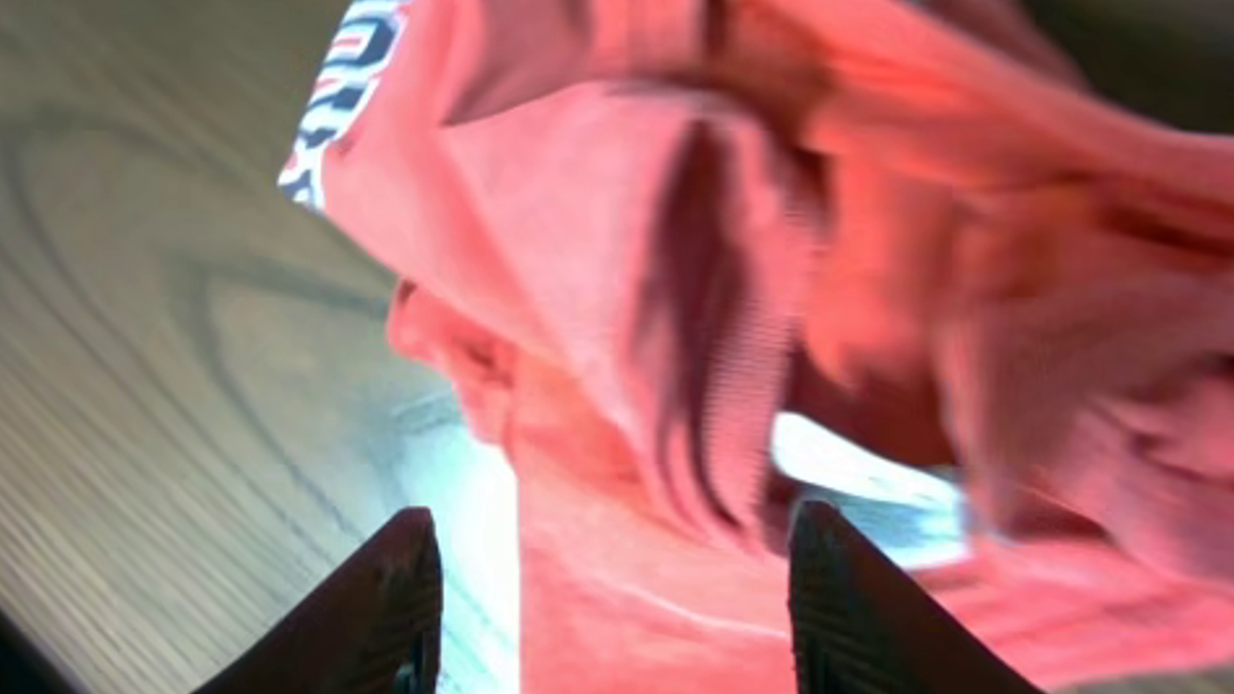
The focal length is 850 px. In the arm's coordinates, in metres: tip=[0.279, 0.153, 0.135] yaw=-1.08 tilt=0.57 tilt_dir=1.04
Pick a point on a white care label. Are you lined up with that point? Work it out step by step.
White care label: at (893, 499)
Going straight down, the gripper lands at: (736, 459)
Offset right in the picture ≈ 0.029 m
Offset up in the picture ≈ -0.007 m
Picture right, in the arm's axes = (cos(yaw), sin(yaw)) = (cos(-1.08), sin(-1.08)) = (0.471, -0.882)
Picture up, in the arm's axes = (-sin(yaw), cos(yaw)) = (0.882, 0.471)
Move = offset right · picture right + offset up · picture up = 0.029 · (0.471, -0.882) + (-0.007) · (0.882, 0.471) = (0.007, -0.029) m
New position = tip + move = (0.279, 0.153) + (0.007, -0.029) = (0.286, 0.124) m
Length of the move = √(0.007² + (-0.029)²) = 0.030 m
Lined up (within 0.02 m)? 0.030 ≥ 0.02, so no
